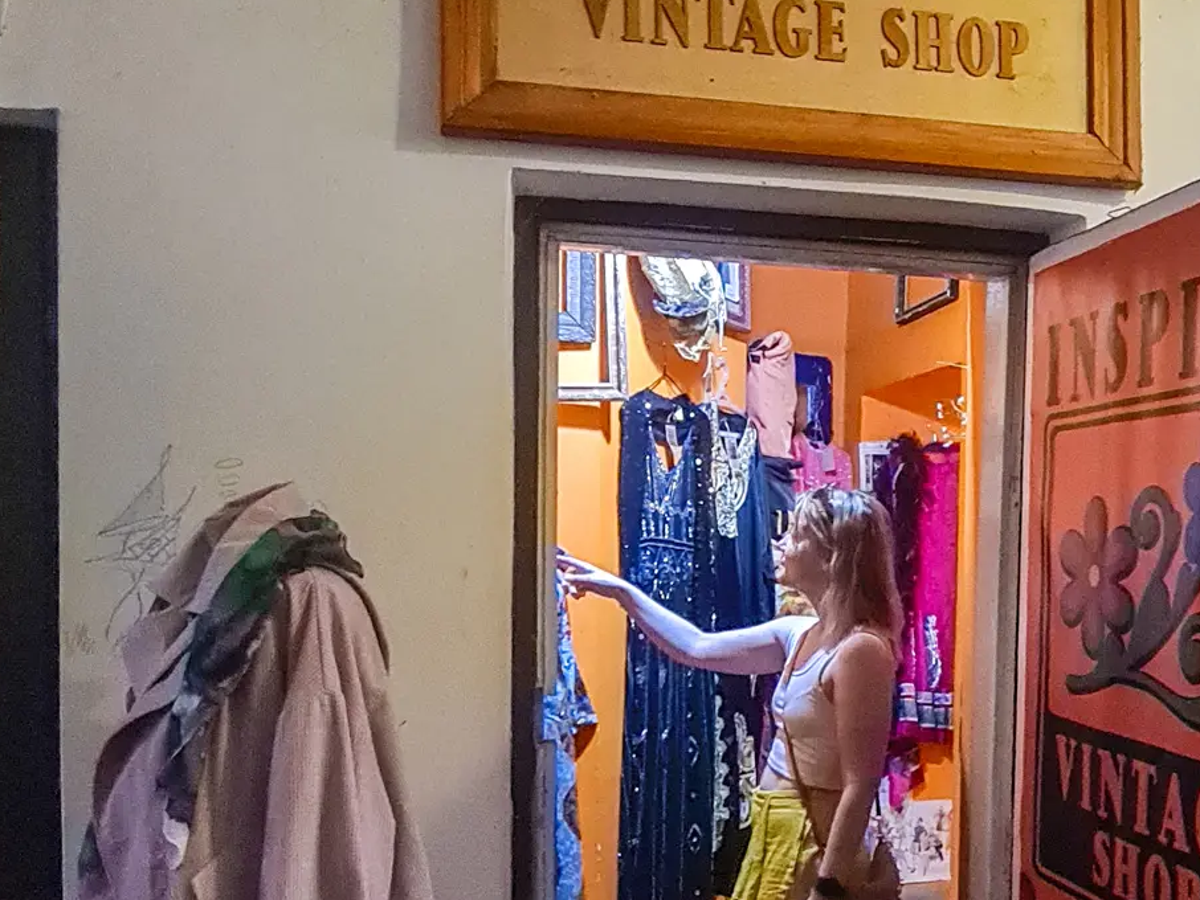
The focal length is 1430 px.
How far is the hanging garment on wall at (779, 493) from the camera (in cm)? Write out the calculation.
Opposite edges: (766, 457), (777, 541)
Actual span ~ 26.3 cm
Span in the image = sqrt((777 - 766)**2 + (541 - 457)**2) = 85 px
Depth = focal length * actual span / span in the image = 1430 * 26.3 / 85 = 442.5 cm
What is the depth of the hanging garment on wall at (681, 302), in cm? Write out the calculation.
Opposite edges: (662, 257), (697, 362)
Actual span ~ 29.2 cm
Span in the image = sqrt((697 - 662)**2 + (362 - 257)**2) = 111 px
Depth = focal length * actual span / span in the image = 1430 * 29.2 / 111 = 376.2 cm
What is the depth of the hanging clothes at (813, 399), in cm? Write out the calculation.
Opposite edges: (813, 354), (814, 447)
Actual span ~ 33.4 cm
Span in the image = sqrt((814 - 813)**2 + (447 - 354)**2) = 93 px
Depth = focal length * actual span / span in the image = 1430 * 33.4 / 93 = 513.6 cm
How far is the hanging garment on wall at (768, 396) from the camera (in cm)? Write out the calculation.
Opposite edges: (771, 332), (771, 459)
Actual span ~ 40.5 cm
Span in the image = 459 - 332 = 127 px
Depth = focal length * actual span / span in the image = 1430 * 40.5 / 127 = 456.0 cm
